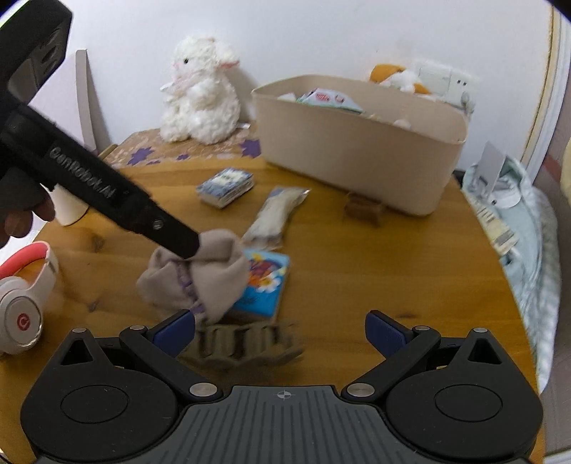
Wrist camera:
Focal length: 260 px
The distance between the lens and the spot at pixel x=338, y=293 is 25.5 centimetres.
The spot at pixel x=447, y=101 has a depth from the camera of 44.8 centimetres.
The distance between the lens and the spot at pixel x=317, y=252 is 29.0 centimetres.
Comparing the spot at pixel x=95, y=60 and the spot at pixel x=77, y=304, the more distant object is the spot at pixel x=95, y=60.
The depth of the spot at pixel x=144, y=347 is 7.1 centimetres.
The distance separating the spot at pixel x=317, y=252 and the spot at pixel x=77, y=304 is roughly 29.6 centimetres.
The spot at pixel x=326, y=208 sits 33.5 centimetres from the camera.
